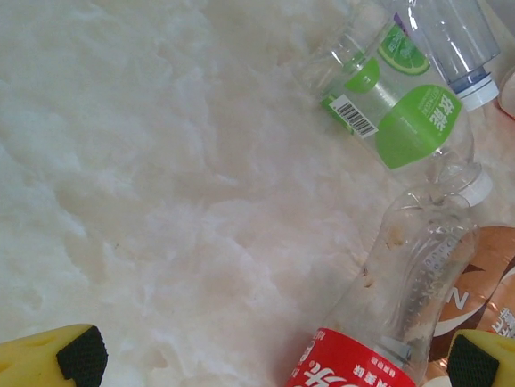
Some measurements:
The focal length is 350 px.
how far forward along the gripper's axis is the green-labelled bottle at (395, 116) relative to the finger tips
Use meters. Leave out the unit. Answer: 0.154
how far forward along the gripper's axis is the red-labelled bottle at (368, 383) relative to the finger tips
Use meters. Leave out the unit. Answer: 0.048
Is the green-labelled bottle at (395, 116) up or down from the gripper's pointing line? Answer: up
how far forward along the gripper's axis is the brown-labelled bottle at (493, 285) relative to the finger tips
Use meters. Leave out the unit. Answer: 0.115
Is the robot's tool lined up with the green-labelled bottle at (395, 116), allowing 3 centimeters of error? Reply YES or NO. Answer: NO
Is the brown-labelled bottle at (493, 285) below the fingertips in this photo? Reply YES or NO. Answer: NO
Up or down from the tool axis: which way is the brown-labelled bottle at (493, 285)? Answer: down
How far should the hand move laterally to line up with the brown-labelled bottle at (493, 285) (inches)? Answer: 5.6 right
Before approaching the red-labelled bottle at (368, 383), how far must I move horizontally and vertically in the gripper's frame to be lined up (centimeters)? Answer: 4.6 right and 7.6 down
